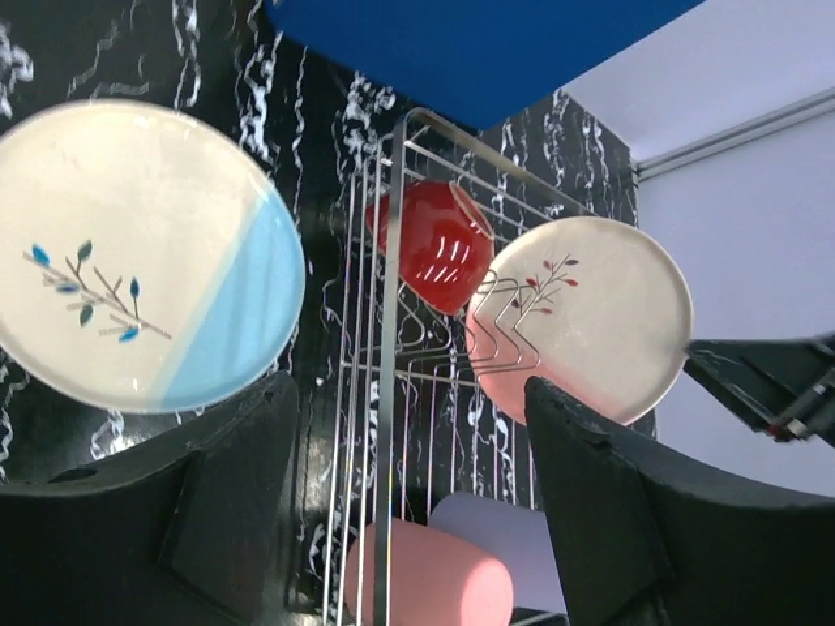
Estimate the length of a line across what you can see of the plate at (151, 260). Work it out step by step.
Real span ≈ 20.7 cm
Opposite edges: (152, 106), (152, 411)
Apparent span = 411 − 106 = 305 px
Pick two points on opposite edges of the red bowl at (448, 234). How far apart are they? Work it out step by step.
Real span ≈ 9.9 cm
Opposite edges: (443, 312), (450, 183)
Apparent span = √((450 − 443)² + (312 − 183)²) = 129 px
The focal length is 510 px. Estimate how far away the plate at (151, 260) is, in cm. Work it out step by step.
Depth = focal length × real span / apparent span = 510 × 20.7 / 305 = 34.6 cm
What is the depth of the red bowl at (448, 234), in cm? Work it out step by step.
Depth = focal length × real span / apparent span = 510 × 9.9 / 129 = 39.1 cm
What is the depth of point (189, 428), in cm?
9.6
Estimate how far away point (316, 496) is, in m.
0.397
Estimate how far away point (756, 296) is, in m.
0.826
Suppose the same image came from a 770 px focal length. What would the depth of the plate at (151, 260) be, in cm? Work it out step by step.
Depth = focal length × real span / apparent span = 770 × 20.7 / 305 = 52.3 cm
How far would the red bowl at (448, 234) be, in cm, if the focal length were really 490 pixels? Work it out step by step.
Depth = focal length × real span / apparent span = 490 × 9.9 / 129 = 37.6 cm
